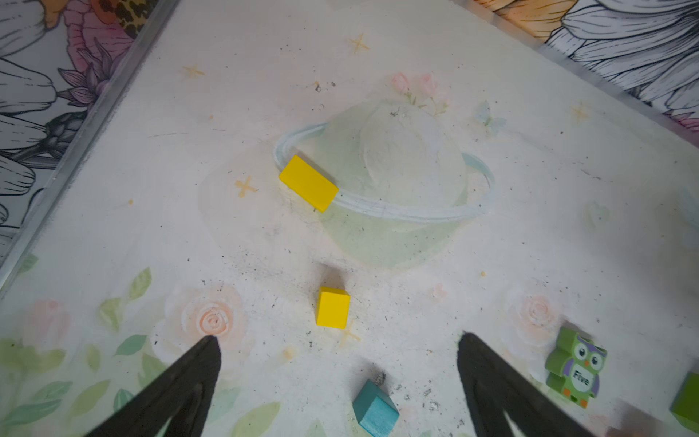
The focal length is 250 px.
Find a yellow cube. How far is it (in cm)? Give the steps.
Position in the image: (333, 299)
Endpoints: (317, 305), (348, 310)
Size in the image = sqrt((348 - 317)**2 + (310 - 305)**2) = 31 px
True size ~ 3.2 cm
Depth = focal length * true size / size in the image = 250 * 3.2 / 31 = 25.8 cm
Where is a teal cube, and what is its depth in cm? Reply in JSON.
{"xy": [375, 407], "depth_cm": 23.6}
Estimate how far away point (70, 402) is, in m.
0.225
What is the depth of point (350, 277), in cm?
27.7
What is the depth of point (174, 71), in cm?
27.3
